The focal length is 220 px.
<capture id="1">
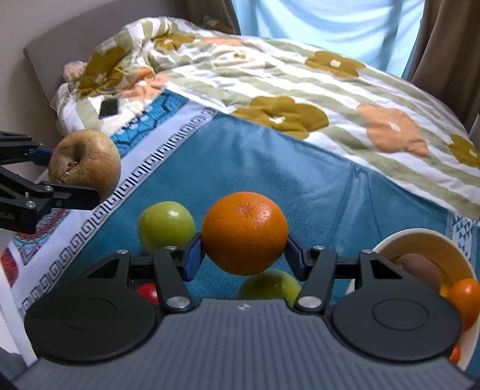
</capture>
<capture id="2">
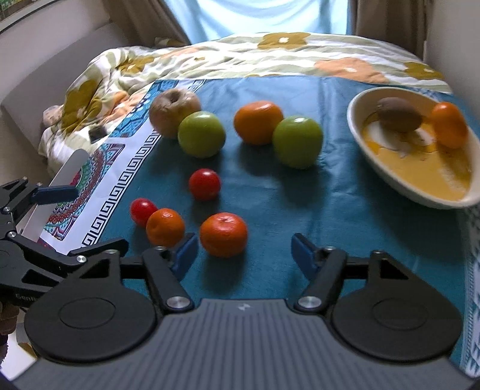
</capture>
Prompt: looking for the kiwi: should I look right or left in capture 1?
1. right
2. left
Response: 1

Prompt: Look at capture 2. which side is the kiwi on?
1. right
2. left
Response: 1

